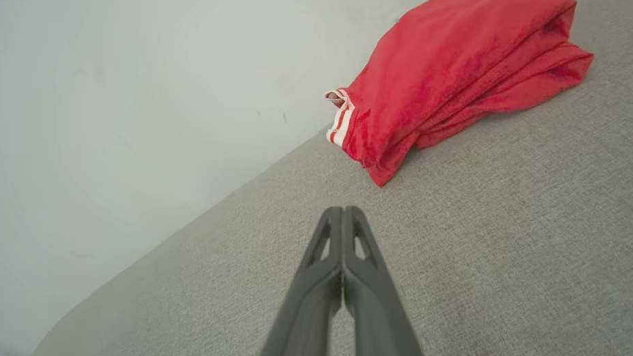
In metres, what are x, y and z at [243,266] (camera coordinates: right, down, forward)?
(-0.070, 0.085, 0.331)

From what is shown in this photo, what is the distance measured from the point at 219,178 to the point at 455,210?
1.783 feet

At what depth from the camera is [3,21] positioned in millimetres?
513

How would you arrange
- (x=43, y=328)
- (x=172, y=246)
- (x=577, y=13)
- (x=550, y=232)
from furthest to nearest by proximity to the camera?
(x=43, y=328), (x=172, y=246), (x=577, y=13), (x=550, y=232)

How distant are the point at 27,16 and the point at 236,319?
0.546 metres

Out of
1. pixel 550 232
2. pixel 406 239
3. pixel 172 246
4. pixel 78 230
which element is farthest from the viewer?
pixel 78 230

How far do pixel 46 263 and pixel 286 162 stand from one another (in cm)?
66.7

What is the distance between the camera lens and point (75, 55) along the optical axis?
549 mm

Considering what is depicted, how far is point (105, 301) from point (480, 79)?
0.579 metres

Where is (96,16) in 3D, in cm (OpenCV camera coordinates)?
(-32.2, -23.7, 52.1)

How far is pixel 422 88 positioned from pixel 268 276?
20.2 centimetres

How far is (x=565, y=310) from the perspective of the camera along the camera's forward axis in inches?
5.97

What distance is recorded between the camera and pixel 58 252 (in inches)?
30.04

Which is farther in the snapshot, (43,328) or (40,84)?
(43,328)

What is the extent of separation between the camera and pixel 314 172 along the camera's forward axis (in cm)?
37.7

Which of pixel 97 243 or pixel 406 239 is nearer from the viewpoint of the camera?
pixel 406 239

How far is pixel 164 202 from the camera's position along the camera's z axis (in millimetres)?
708

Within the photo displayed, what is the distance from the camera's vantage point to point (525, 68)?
24.2cm

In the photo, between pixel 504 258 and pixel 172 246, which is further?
pixel 172 246

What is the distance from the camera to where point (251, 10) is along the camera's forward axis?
527 mm

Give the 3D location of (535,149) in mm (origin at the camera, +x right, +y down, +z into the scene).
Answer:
(151, -20, 217)

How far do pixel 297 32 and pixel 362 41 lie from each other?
0.349ft

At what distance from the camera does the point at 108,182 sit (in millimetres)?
677
